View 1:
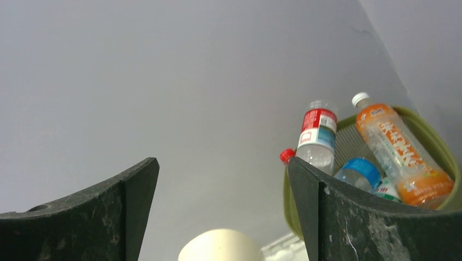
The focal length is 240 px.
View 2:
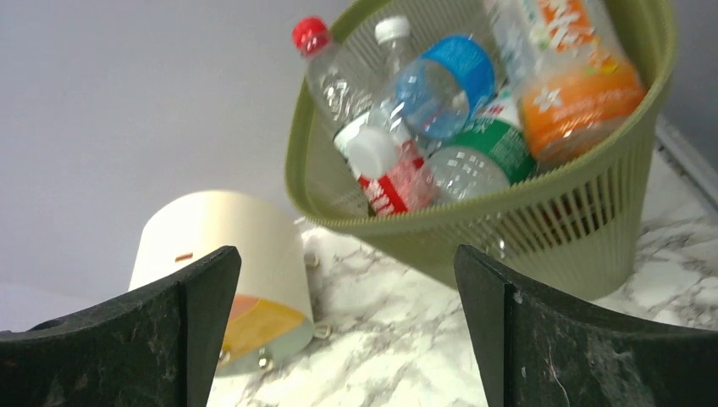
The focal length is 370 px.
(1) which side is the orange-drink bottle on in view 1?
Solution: right
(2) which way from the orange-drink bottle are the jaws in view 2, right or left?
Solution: left
